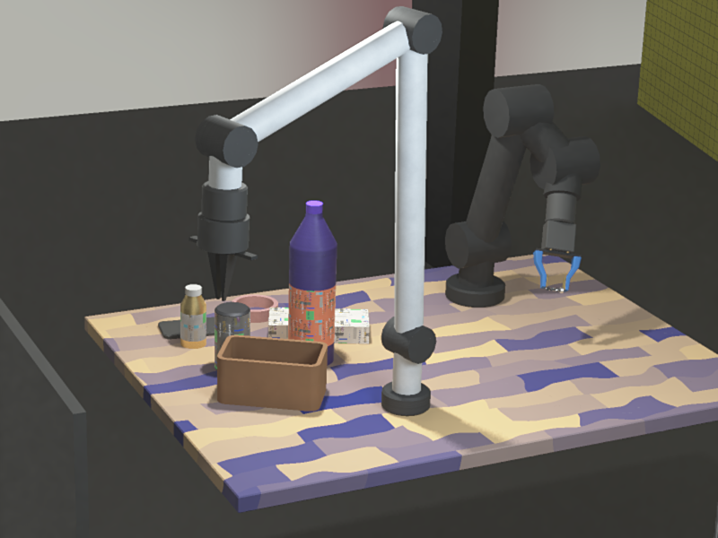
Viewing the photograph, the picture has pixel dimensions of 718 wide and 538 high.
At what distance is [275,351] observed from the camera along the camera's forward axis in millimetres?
3230

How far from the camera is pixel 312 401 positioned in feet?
10.292

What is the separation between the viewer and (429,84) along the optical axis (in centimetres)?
598.9

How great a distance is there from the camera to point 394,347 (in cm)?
311.2

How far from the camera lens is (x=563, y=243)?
3.423m

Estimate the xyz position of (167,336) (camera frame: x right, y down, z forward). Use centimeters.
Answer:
(-37.1, 13.1, 342.6)

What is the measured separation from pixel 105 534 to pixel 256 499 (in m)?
1.554

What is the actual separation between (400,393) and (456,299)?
0.543m

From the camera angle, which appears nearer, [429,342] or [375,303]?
[429,342]

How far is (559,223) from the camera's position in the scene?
11.259 ft

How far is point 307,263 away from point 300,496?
52.8 cm

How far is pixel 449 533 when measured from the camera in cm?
437.3

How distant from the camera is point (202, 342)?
3393 mm

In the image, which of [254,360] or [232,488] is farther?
[254,360]

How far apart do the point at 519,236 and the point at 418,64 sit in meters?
3.598

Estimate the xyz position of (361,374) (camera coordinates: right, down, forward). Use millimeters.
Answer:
(4, 197, 3302)

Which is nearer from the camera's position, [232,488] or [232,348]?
[232,488]
